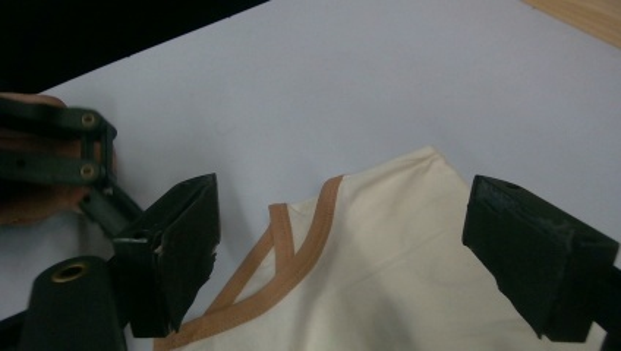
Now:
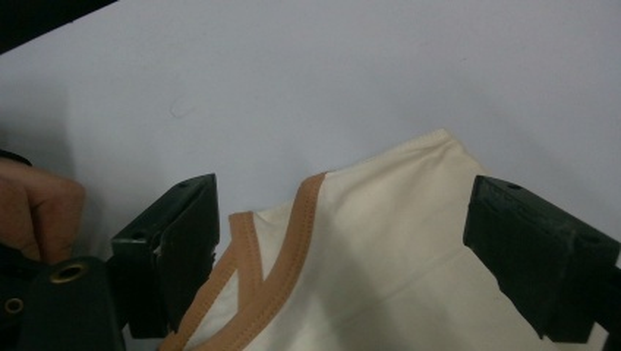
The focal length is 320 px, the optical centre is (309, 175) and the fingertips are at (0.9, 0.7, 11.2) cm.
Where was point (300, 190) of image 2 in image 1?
[324, 188]
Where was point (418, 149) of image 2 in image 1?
[412, 160]
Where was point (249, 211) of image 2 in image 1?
[284, 202]
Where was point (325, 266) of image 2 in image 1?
[343, 243]
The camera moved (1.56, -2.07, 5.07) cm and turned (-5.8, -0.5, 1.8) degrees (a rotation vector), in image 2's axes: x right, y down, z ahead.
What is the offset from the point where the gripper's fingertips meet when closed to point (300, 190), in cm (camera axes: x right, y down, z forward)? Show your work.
In image 1: (324, 188)
Lens distortion: small
With the camera's turn undone = (324, 188) rotated by (5.8, 0.5, -1.8) degrees = (327, 155)
Parallax in y = 155 − 190 = -35 px
Pixels from centre = 155 − 175 = -20 px
Depth = (focal length × move down − pixels from centre × move ahead) / parallax = (320 × (-2.07) − (-20) × 5.07) / (-35) = (-662.4 − (-101.4)) / (-35) = -561 / (-35) = 16.0 cm
Right of the camera = (x − centre x) × depth / focal length = (300 − 309) × 16.0 / 320 = -0.5 cm
Down from the camera = (y − centre y) × depth / focal length = (190 − 175) × 16.0 / 320 = 0.8 cm
From the fingertips = (right, down, depth) − fingertips = (-0.5, 0.8, 16.0) − (0.9, 0.7, 11.2) = (-1.4, 0.1, 4.8) cm
Is that point where the fingertips would close? no
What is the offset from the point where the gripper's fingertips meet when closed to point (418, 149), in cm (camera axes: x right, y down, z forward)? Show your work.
In image 1: (412, 160)
Lens distortion: small
With the camera's turn undone = (412, 160) rotated by (5.8, 0.5, -1.8) degrees = (415, 124)
Parallax in y = 124 − 149 = -25 px
Pixels from centre = 124 − 175 = -51 px
Depth = (focal length × move down − pixels from centre × move ahead) / parallax = (320 × (-2.07) − (-51) × 5.07) / (-25) = (-662.4 − (-258.57)) / (-25) = -403.83 / (-25) = 16.2 cm
Right of the camera = (x − centre x) × depth / focal length = (418 − 309) × 16.2 / 320 = 5.5 cm
Down from the camera = (y − centre y) × depth / focal length = (149 − 175) × 16.2 / 320 = -1.3 cm
From the fingertips = (right, down, depth) − fingertips = (5.5, -1.3, 16.2) − (0.9, 0.7, 11.2) = (4.6, -2.0, 5.0) cm
Is that point where the fingertips would close? no
